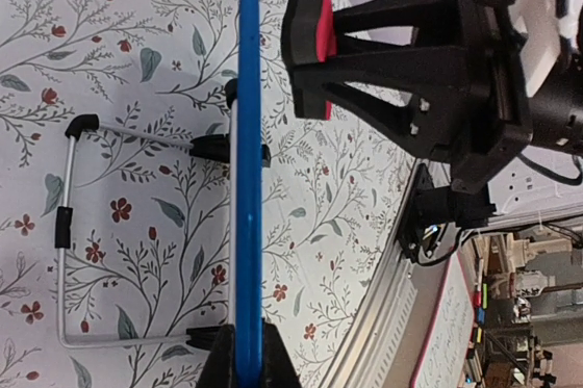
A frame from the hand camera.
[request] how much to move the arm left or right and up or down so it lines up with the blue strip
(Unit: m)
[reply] right: 0.000 m and up: 0.047 m
